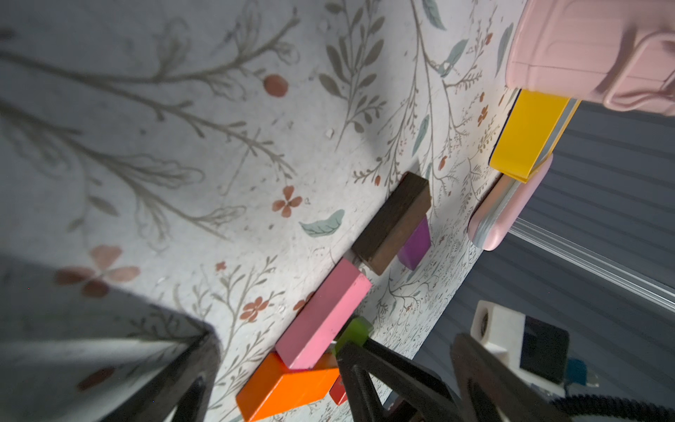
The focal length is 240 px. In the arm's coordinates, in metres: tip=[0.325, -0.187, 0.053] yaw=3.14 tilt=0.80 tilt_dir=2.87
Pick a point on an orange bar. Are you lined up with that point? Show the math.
Orange bar: at (280, 389)
Spot straight below the gripper: (285, 288)
Gap right in the picture ~ -0.021 m
Gap up in the picture ~ -0.049 m
Picture right, in the arm's axes = (cos(yaw), sin(yaw)) = (cos(3.14), sin(3.14)) = (-1.000, 0.002)
Picture up, in the arm's axes = (-sin(yaw), cos(yaw)) = (-0.002, -1.000)
Move = gap right * picture right + gap up * picture up = -0.021 * (-1.000, 0.002) + (-0.049) * (-0.002, -1.000) = (0.021, 0.049) m
Target = tip + move = (0.325, -0.187) + (0.021, 0.049) = (0.346, -0.138) m
Distance to move = sqrt(0.021**2 + 0.049**2) = 0.053 m
Lined up (within 0.02 m)? 0.053 >= 0.02, so no
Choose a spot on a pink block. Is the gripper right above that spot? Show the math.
Pink block: at (313, 330)
Spot straight below the gripper: (285, 288)
Gap right in the picture ~ 0.005 m
Gap up in the picture ~ -0.028 m
Picture right, in the arm's axes = (cos(yaw), sin(yaw)) = (cos(3.14), sin(3.14)) = (-1.000, 0.002)
Picture up, in the arm's axes = (-sin(yaw), cos(yaw)) = (-0.002, -1.000)
Move = gap right * picture right + gap up * picture up = 0.005 * (-1.000, 0.002) + (-0.028) * (-0.002, -1.000) = (-0.005, 0.028) m
Target = tip + move = (0.325, -0.187) + (-0.005, 0.028) = (0.320, -0.159) m
Distance to move = sqrt((-0.005)**2 + 0.028**2) = 0.028 m
Lined up (within 0.02 m)? 0.028 >= 0.02, so no
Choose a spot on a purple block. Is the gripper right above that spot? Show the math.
Purple block: at (411, 254)
Spot straight below the gripper: (285, 288)
Gap right in the picture ~ 0.098 m
Gap up in the picture ~ -0.040 m (measured in the arm's xy plane; from this camera angle, the point appears above the landing spot)
Picture right, in the arm's axes = (cos(yaw), sin(yaw)) = (cos(3.14), sin(3.14)) = (-1.000, 0.002)
Picture up, in the arm's axes = (-sin(yaw), cos(yaw)) = (-0.002, -1.000)
Move = gap right * picture right + gap up * picture up = 0.098 * (-1.000, 0.002) + (-0.040) * (-0.002, -1.000) = (-0.098, 0.040) m
Target = tip + move = (0.325, -0.187) + (-0.098, 0.040) = (0.227, -0.147) m
Distance to move = sqrt((-0.098)**2 + 0.040**2) = 0.106 m
Lined up (within 0.02 m)? 0.106 >= 0.02, so no
